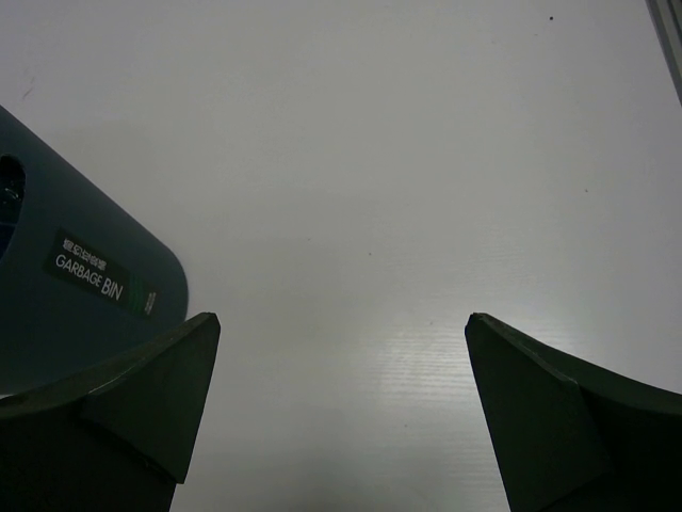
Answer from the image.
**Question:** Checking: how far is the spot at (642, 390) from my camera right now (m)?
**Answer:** 0.080 metres

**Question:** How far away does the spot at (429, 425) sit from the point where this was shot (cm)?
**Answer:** 33.8 centimetres

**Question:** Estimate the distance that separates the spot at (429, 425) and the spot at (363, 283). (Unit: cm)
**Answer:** 13.2 centimetres

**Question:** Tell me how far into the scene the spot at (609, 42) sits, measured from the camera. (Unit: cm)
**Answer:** 44.0 centimetres

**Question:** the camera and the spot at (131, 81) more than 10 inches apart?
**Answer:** yes

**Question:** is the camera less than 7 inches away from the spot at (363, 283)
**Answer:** no

